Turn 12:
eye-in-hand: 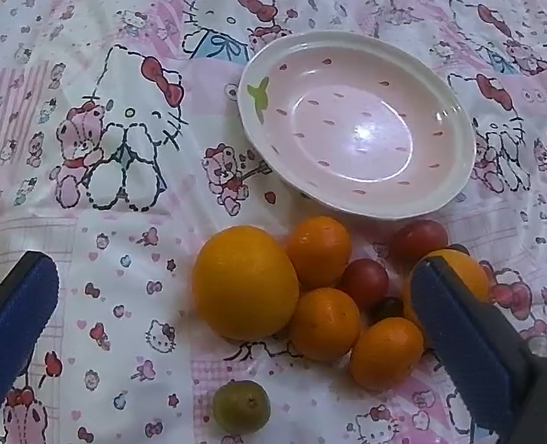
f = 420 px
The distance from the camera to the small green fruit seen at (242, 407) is 19 cm.
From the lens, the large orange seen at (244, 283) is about 21 cm away.
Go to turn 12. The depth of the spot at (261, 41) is 36 cm.
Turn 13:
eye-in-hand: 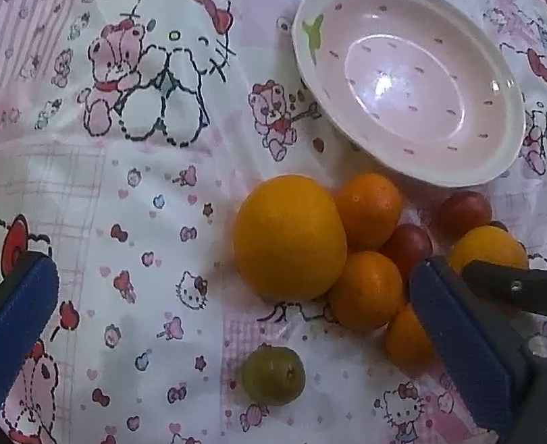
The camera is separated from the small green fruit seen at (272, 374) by 18 cm.
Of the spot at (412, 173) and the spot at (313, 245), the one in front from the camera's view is the spot at (313, 245).
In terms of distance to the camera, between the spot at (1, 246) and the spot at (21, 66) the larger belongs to the spot at (21, 66).
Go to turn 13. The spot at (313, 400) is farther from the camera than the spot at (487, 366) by 13 cm.
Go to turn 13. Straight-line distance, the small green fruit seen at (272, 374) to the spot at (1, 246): 16 cm.
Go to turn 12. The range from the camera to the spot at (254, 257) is 21 cm.
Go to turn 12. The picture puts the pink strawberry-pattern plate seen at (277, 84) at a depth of 33 cm.
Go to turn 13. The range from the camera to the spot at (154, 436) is 17 cm.
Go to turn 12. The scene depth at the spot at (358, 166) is 32 cm.
